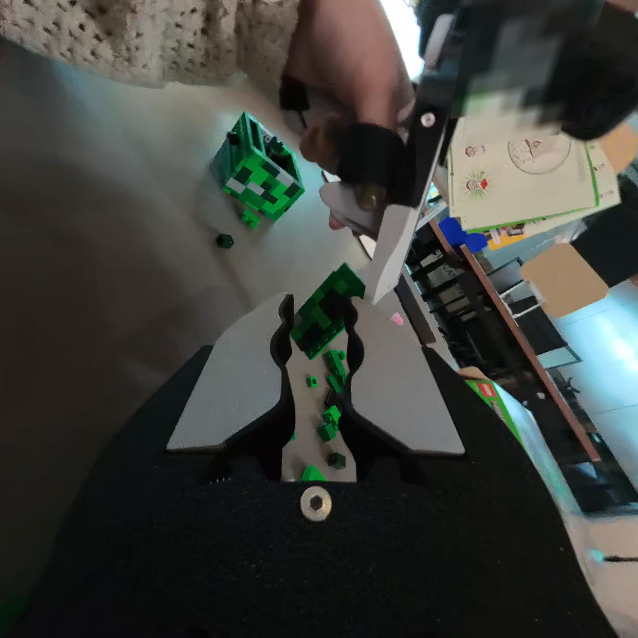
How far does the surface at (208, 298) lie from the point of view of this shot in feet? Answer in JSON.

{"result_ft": 0.6}

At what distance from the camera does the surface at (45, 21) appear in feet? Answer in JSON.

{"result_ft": 0.4}

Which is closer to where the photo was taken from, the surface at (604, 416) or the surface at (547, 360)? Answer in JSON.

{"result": "surface at (547, 360)"}

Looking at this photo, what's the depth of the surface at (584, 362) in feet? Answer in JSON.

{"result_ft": 9.3}

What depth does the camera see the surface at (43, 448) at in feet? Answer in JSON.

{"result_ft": 0.3}

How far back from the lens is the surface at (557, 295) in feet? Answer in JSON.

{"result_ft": 4.3}

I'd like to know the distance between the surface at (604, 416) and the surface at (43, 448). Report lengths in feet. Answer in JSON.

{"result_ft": 13.6}

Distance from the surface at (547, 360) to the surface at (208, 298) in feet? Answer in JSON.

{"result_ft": 8.8}

